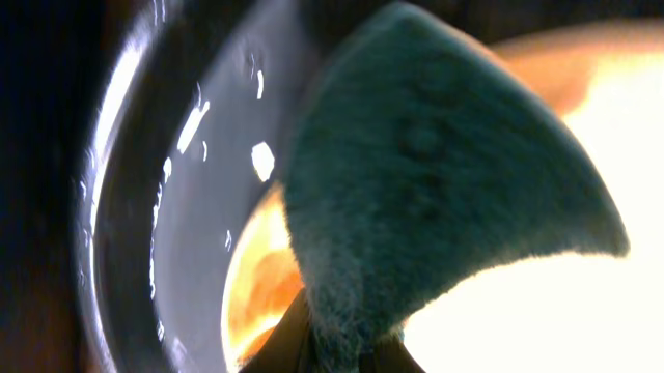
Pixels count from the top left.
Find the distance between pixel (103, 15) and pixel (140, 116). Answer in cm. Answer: 2.7 centimetres.
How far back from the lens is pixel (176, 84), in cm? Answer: 9.4 centimetres.
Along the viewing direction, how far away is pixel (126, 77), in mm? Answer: 94 millimetres.
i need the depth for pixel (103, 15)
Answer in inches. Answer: 3.4 inches.
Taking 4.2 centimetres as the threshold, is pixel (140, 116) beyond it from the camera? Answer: Yes.
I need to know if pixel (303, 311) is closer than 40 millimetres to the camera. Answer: No.
